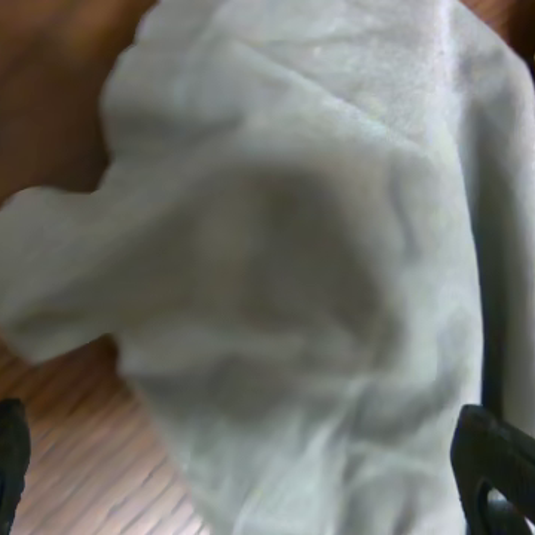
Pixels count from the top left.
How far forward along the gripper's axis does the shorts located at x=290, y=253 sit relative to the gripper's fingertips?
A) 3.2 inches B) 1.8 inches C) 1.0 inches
C
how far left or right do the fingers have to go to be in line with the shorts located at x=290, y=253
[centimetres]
Right 1.1 centimetres
